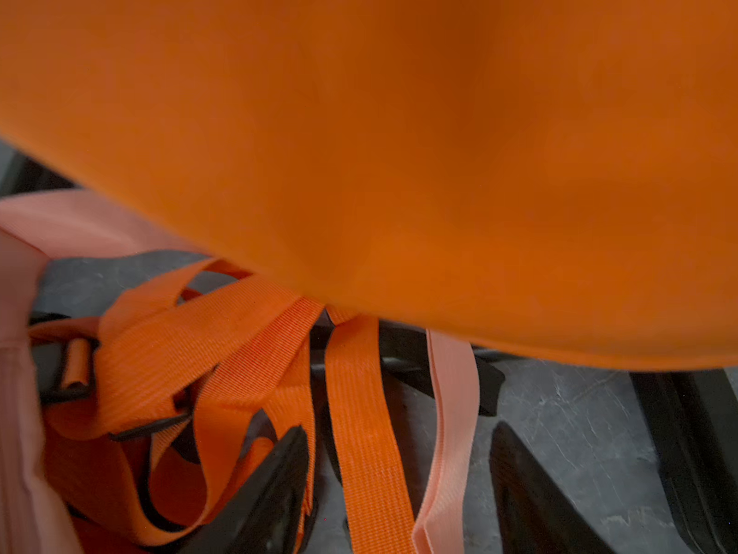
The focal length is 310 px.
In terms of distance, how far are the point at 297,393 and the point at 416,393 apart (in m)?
0.09

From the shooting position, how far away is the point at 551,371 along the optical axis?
214 millimetres

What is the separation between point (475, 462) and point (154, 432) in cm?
20.0

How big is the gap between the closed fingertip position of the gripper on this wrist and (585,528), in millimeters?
52

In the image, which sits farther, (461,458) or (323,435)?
(323,435)

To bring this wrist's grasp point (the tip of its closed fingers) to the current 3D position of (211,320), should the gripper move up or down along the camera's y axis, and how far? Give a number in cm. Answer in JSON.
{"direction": "up", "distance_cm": 2.5}

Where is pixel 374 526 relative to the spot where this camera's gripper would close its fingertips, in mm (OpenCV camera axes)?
(-4, 83, 83)

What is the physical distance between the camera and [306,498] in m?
0.09

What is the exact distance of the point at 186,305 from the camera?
18.9 centimetres

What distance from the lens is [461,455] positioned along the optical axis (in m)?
0.16

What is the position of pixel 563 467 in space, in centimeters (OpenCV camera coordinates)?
(12.6, 11.5, 19.5)

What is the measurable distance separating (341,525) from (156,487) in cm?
11.7

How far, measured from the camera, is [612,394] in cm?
20.1

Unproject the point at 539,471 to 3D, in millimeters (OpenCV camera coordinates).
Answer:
(38, 40, 68)

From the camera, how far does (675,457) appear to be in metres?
0.17

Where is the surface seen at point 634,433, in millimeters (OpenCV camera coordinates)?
(172, 94, 191)

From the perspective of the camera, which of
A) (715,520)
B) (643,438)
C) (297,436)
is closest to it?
(297,436)

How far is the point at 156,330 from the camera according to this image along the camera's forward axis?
0.18m

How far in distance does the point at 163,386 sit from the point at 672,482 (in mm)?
297

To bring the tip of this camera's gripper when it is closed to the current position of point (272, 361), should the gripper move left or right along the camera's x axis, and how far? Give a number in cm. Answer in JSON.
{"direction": "left", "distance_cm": 6.8}

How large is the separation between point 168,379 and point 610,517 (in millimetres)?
268

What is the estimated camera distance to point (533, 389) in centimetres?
21.3

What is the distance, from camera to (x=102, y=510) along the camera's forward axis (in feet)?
0.63

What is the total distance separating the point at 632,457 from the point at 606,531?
0.143ft

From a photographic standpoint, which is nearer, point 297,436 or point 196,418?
point 297,436

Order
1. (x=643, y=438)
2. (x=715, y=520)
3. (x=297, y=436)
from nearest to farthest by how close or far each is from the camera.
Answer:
1. (x=297, y=436)
2. (x=715, y=520)
3. (x=643, y=438)

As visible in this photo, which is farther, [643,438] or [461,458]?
[643,438]
